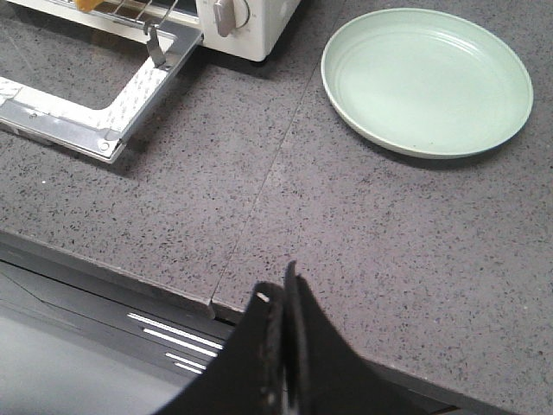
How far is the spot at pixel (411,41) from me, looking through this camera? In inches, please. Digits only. 18.2
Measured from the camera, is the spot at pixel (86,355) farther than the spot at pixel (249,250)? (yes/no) yes
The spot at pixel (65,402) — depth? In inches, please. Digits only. 40.0
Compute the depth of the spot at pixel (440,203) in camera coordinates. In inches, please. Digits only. 14.2
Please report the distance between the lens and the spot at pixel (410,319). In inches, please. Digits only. 12.2
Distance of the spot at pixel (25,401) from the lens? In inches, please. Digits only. 40.0
